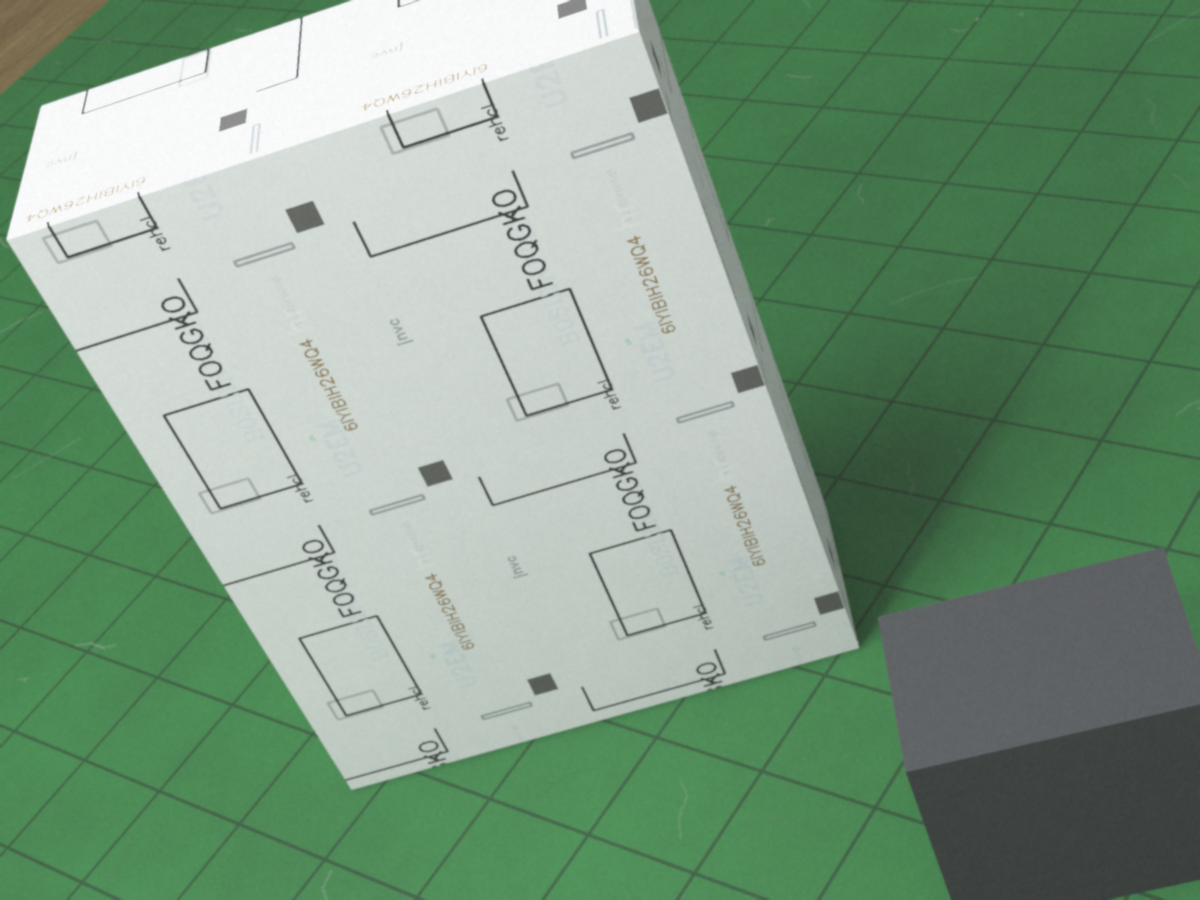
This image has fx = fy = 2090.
- 3D distance between the surface at column 564, row 449 and the box @ column 443, row 367: 0.04 m
- estimated depth of the box @ column 443, row 367: 0.52 m
- the surface at column 28, row 411 or the surface at column 654, row 598 in front: the surface at column 654, row 598
- foreground pick, the surface at column 858, row 203 vs the surface at column 841, row 617: the surface at column 841, row 617
- camera range to the surface at column 738, row 844: 0.56 m
- the surface at column 28, row 411 / the surface at column 738, row 844 distance: 0.39 m
